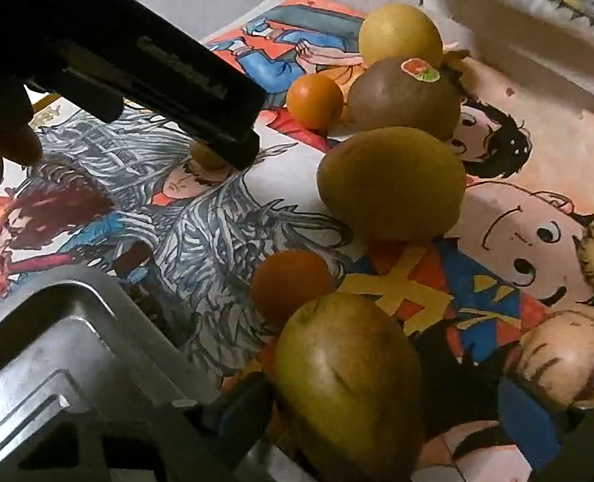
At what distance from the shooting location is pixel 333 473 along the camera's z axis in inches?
5.65

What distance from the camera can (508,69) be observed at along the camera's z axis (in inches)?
12.24

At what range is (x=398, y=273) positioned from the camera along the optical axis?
0.222 meters

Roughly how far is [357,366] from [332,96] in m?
0.184

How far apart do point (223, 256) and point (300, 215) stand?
1.74 inches

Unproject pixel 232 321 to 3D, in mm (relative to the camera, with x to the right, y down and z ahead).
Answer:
(-29, 35, 212)

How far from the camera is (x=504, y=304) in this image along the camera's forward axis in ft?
0.679

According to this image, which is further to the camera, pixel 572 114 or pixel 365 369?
pixel 572 114

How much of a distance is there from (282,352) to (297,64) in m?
0.244

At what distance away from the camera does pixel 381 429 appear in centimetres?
13.7

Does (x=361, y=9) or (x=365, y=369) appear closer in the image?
(x=365, y=369)

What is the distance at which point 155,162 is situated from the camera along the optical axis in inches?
10.99

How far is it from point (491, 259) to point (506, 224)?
27mm

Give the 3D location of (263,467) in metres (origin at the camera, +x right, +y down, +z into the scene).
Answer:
(-0.014, 0.079, 0.157)

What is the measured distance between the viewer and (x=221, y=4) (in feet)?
1.721

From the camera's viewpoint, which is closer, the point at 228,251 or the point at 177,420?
the point at 177,420

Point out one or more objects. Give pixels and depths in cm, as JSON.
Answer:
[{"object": "steel tray", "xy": [24, 358], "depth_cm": 20.3}, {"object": "green-yellow mango", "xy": [348, 383], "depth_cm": 14.0}]

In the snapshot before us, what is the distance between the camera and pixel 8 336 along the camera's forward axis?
0.202 metres
